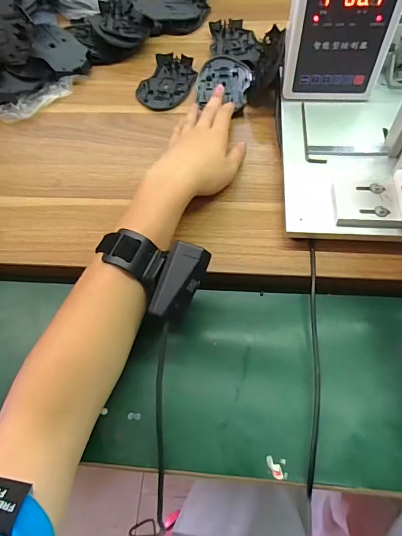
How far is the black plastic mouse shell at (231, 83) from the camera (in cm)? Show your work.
Opposite edges: (195, 82), (251, 82)
Actual size ≈ 8.0 cm
Size in pixels = 251 - 195 = 56 px
Focal length ≈ 370 px
Distance from the camera = focal length × actual size / size in pixels = 370 × 8.0 / 56 = 52.9 cm
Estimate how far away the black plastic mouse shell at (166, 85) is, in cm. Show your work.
Opposite edges: (183, 55), (151, 110)
Actual size ≈ 9.3 cm
Size in pixels = √((183 - 151)² + (110 - 55)²) = 64 px
Distance from the camera = focal length × actual size / size in pixels = 370 × 9.3 / 64 = 53.8 cm
